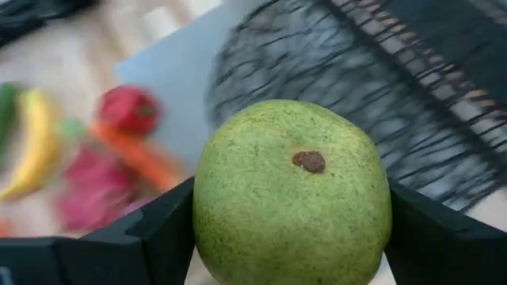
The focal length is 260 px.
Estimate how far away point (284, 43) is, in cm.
42.6
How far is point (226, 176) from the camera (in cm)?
8.6
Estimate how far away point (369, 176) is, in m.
0.085
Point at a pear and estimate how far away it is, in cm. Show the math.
Location: (309, 161)
Endpoints: (194, 192), (389, 192)
Apparent span = 389 − 194 = 195 px
Actual span ≈ 6.4 cm
Distance = focal length × actual span ÷ apparent span = 260 × 6.4 ÷ 195 = 8.5 cm
